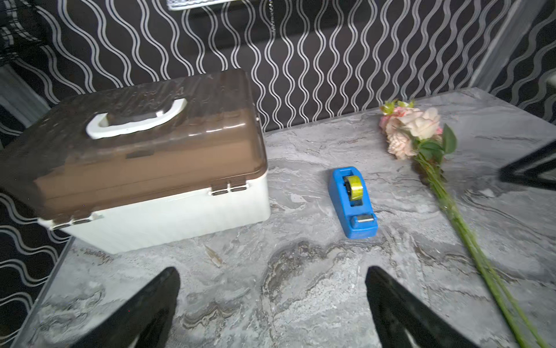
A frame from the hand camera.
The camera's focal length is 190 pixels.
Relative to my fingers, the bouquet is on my right.
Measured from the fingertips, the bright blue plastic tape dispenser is 28.8 centimeters away.
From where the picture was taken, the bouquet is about 40.9 centimeters away.
